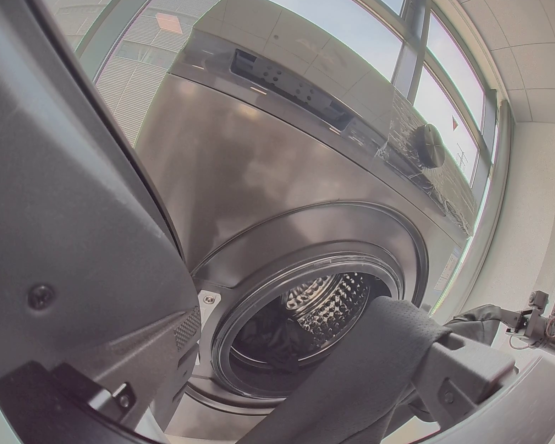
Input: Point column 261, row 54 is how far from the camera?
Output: Its depth is about 4in.
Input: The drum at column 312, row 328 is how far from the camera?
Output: Its depth is about 16in.
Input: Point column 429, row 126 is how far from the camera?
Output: Its depth is about 7in.
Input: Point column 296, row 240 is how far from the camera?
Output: Its depth is about 7in.
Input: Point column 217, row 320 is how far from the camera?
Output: Its depth is about 7in.
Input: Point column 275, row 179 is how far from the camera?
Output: Its depth is about 6in.
